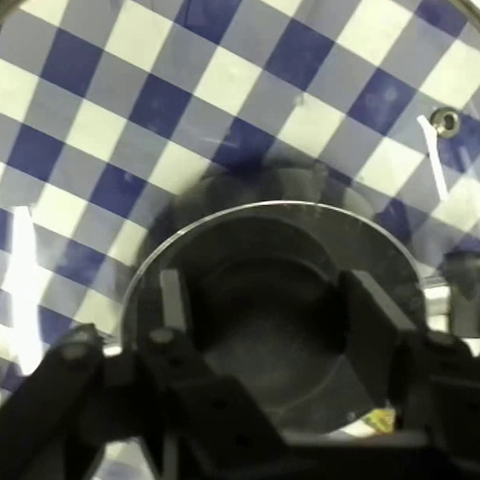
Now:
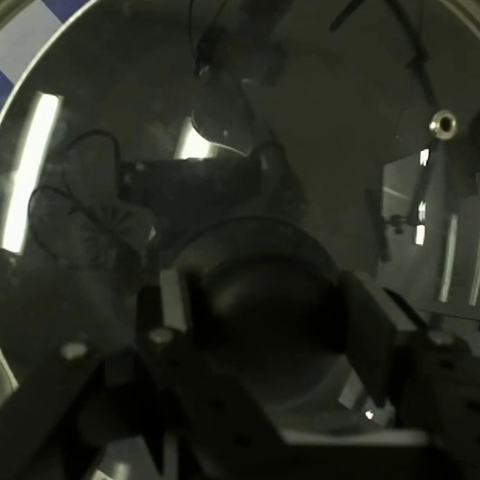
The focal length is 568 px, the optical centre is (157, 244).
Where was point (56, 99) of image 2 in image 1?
hidden
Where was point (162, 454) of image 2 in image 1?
on the gripper
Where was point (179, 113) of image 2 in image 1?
hidden
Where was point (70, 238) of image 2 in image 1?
hidden
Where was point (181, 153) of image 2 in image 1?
hidden
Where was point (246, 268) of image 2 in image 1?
moved
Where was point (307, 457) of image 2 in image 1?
on the gripper
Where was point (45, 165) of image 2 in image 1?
hidden
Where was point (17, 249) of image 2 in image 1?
hidden
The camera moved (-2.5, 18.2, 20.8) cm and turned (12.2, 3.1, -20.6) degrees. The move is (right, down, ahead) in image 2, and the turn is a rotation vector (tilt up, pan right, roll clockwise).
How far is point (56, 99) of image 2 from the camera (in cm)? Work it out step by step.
Same point in image 1: hidden, so can't triangulate
Depth ≈ 19.7 cm
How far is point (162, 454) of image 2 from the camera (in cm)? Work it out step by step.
Same point in image 1: it moves with the camera, so can't triangulate
Depth ≈ 11.4 cm
